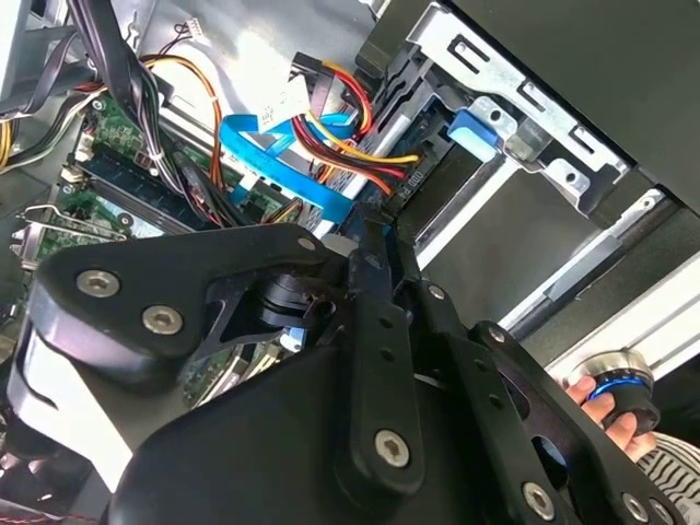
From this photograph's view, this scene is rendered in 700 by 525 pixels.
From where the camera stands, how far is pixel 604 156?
0.13 metres

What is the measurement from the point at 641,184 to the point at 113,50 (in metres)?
0.20

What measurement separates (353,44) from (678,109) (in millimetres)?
199

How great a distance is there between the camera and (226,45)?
27.4 cm

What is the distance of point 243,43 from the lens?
273 mm

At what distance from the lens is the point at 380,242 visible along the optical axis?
13.1cm

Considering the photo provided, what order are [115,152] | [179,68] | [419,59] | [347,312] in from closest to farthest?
[347,312], [419,59], [179,68], [115,152]

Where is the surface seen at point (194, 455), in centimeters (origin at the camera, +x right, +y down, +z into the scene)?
(-2.0, 2.6, 5.7)

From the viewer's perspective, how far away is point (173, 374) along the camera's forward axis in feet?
0.22

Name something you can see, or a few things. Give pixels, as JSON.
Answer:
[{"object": "flat blue cable", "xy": [279, 164]}]

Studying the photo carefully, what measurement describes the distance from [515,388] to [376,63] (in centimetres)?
9.4

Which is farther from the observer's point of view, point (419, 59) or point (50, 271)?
point (419, 59)

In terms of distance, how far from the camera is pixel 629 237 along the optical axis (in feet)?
0.48

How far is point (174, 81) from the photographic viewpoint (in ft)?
0.92

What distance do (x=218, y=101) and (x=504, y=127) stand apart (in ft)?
0.64

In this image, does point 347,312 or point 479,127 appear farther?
point 479,127

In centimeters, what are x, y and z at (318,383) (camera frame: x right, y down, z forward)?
(-0.5, 2.2, 7.7)

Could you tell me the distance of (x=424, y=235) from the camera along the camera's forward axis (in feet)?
0.56
